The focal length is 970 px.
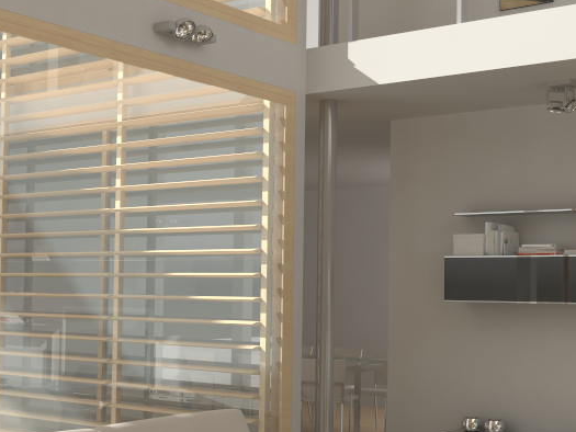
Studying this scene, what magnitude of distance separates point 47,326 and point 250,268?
151cm

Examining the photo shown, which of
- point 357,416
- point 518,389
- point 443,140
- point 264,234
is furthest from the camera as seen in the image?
point 357,416

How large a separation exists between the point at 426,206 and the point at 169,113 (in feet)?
7.70

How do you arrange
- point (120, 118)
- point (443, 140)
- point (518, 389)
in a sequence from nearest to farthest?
point (120, 118), point (518, 389), point (443, 140)

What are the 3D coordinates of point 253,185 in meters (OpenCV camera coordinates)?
(-0.21, -0.18, 6.00)

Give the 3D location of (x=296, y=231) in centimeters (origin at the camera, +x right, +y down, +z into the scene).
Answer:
(6, 10, 631)

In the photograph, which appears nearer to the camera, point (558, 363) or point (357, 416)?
point (558, 363)

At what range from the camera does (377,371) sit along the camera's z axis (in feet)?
32.0

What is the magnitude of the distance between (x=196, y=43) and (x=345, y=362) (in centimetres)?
379

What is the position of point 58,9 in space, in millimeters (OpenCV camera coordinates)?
(-1118, -1010, 4923)

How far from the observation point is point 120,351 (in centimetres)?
513

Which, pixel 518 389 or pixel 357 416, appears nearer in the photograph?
pixel 518 389

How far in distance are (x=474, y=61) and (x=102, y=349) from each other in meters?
2.65

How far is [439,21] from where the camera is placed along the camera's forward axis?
7104 millimetres

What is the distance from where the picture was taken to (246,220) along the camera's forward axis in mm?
5936

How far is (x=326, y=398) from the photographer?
21.0 ft

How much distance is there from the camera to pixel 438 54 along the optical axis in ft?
19.1

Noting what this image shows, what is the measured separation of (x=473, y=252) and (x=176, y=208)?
6.99 feet

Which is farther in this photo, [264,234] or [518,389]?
[518,389]

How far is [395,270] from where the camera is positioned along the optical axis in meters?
7.19

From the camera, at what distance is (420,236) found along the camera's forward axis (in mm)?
7073

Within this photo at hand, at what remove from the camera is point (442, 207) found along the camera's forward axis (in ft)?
22.9

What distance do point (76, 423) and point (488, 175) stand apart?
3.35 metres
